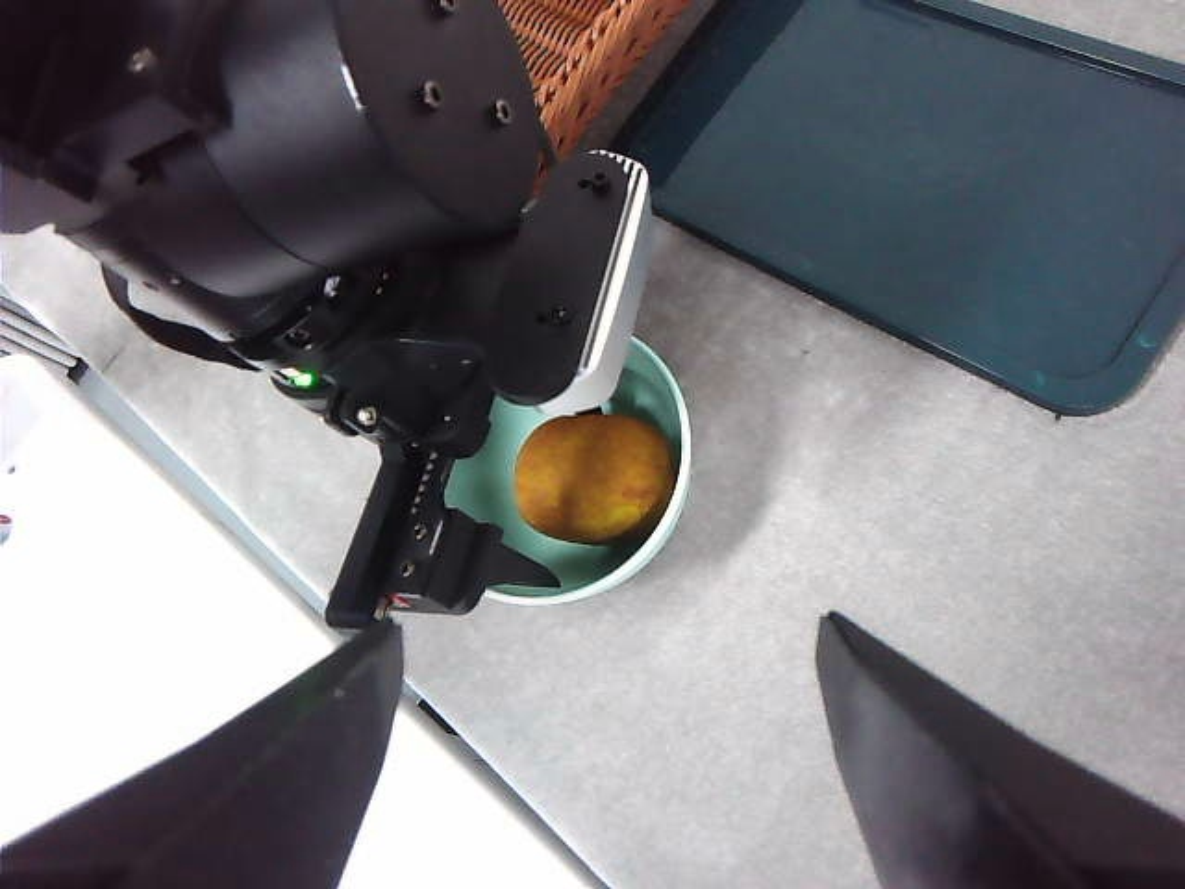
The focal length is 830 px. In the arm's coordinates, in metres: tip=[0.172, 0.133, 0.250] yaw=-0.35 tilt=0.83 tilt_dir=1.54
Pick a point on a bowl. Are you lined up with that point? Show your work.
Bowl: pixel (648, 393)
Where the gripper would land if it went straight down: (798, 744)
Gap right in the picture ~ -0.046 m
Gap up in the picture ~ 0.138 m
Picture right, in the arm's axes = (cos(yaw), sin(yaw)) = (cos(-0.35), sin(-0.35)) = (0.939, -0.343)
Picture up, in the arm's axes = (-sin(yaw), cos(yaw)) = (0.343, 0.939)
Move = gap right * picture right + gap up * picture up = -0.046 * (0.939, -0.343) + 0.138 * (0.343, 0.939) = (0.004, 0.145) m
Goal = tip + move = (0.172, 0.133) + (0.004, 0.145) = (0.176, 0.278) m
Distance to move = sqrt(0.004**2 + 0.145**2) = 0.145 m
Lined up (within 0.02 m)? 0.145 >= 0.02, so no
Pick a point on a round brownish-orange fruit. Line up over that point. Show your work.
Round brownish-orange fruit: pixel (595, 476)
Where the gripper would land if it went straight down: (798, 744)
Gap right in the picture ~ -0.066 m
Gap up in the picture ~ 0.098 m
Picture right, in the arm's axes = (cos(yaw), sin(yaw)) = (cos(-0.35), sin(-0.35)) = (0.939, -0.343)
Picture up, in the arm's axes = (-sin(yaw), cos(yaw)) = (0.343, 0.939)
Move = gap right * picture right + gap up * picture up = -0.066 * (0.939, -0.343) + 0.098 * (0.343, 0.939) = (-0.028, 0.115) m
Goal = tip + move = (0.172, 0.133) + (-0.028, 0.115) = (0.144, 0.248) m
Distance to move = sqrt((-0.028)**2 + 0.115**2) = 0.118 m
Already lined up (within 0.02 m)? 0.118 >= 0.02, so no
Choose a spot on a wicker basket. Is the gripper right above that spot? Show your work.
Wicker basket: pixel (582, 47)
Where the gripper would land if it went straight down: (798, 744)
Gap right in the picture ~ -0.064 m
Gap up in the picture ~ 0.300 m
Picture right, in the arm's axes = (cos(yaw), sin(yaw)) = (cos(-0.35), sin(-0.35)) = (0.939, -0.343)
Picture up, in the arm's axes = (-sin(yaw), cos(yaw)) = (0.343, 0.939)
Move = gap right * picture right + gap up * picture up = -0.064 * (0.939, -0.343) + 0.300 * (0.343, 0.939) = (0.043, 0.304) m
Goal = tip + move = (0.172, 0.133) + (0.043, 0.304) = (0.215, 0.437) m
Distance to move = sqrt(0.043**2 + 0.304**2) = 0.307 m
Lined up (within 0.02 m)? 0.307 >= 0.02, so no
